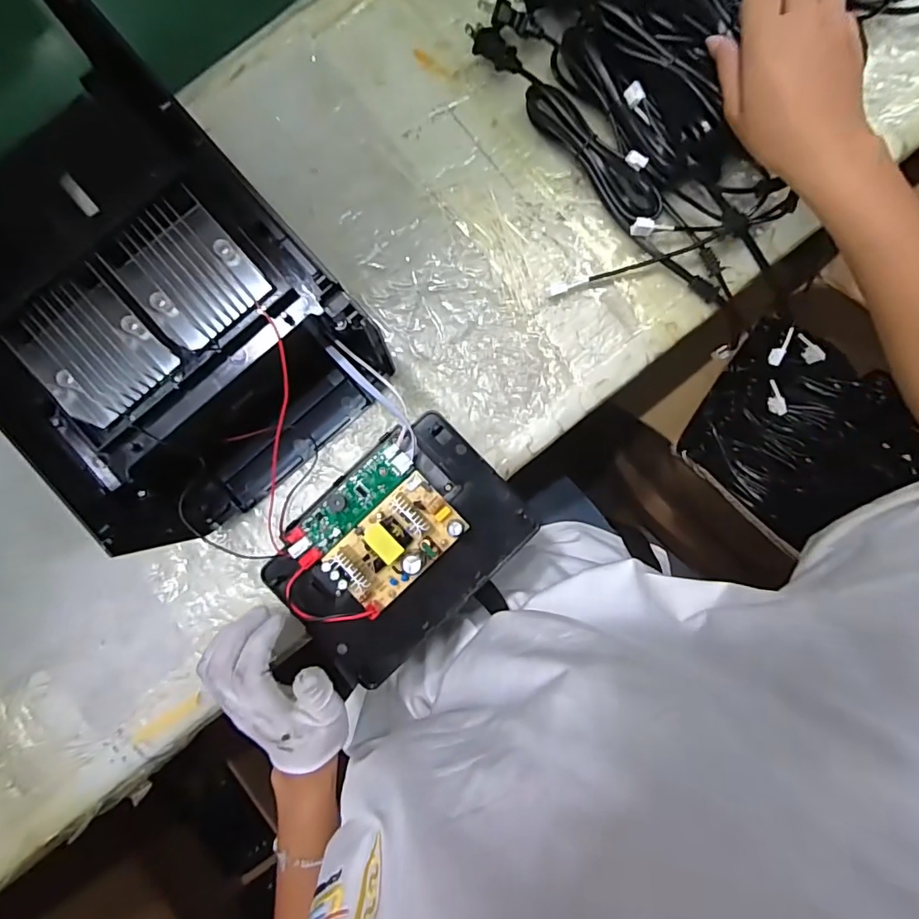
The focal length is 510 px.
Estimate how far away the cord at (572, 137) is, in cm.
41.5
